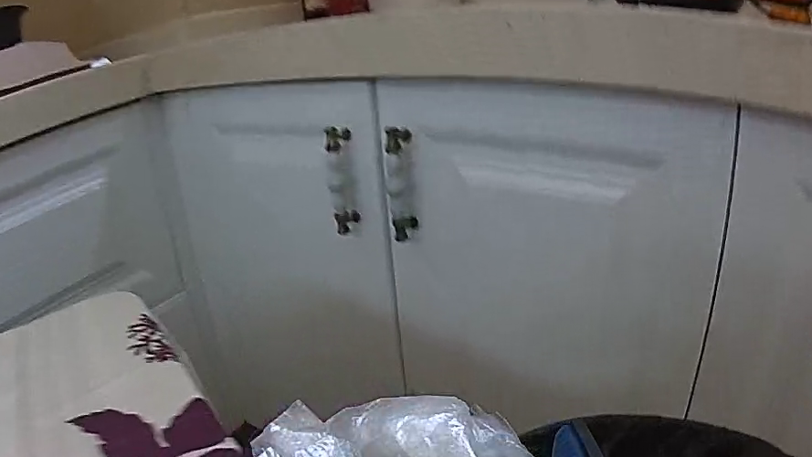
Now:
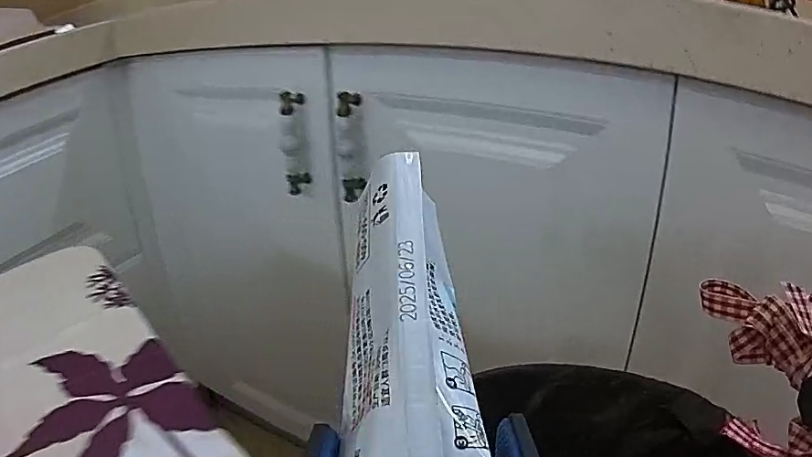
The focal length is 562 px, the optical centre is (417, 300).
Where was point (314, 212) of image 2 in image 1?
[365, 253]
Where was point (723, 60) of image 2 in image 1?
[788, 88]
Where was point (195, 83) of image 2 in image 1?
[236, 119]
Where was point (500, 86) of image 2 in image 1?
[556, 119]
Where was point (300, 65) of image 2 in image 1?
[346, 99]
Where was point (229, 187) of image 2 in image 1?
[274, 226]
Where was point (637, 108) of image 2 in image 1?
[694, 139]
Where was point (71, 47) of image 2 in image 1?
[107, 82]
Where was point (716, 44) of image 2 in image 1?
[780, 71]
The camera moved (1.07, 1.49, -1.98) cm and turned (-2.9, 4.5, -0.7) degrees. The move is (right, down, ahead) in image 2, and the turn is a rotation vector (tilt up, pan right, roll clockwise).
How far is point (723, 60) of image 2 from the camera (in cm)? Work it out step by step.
Same point in image 1: (788, 88)
Lens distortion: too large to triangulate
Depth ≈ 32.6 cm
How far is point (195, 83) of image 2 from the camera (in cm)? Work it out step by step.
Same point in image 1: (236, 119)
Lens distortion: too large to triangulate
Depth ≈ 63.8 cm
